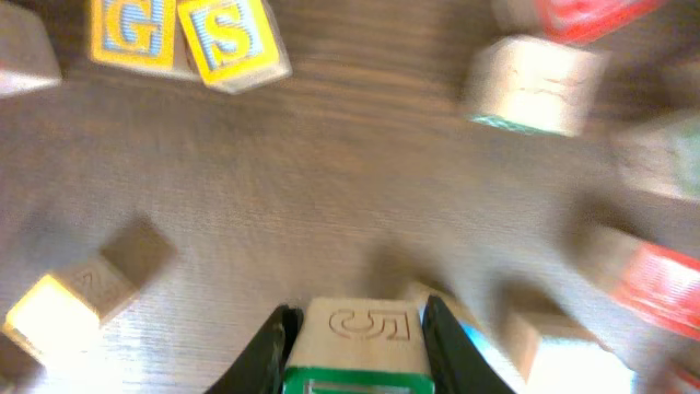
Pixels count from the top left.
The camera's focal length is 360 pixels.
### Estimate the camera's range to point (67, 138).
16.8 cm

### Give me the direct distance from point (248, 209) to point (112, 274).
7.6 cm

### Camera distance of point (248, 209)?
17.5 cm

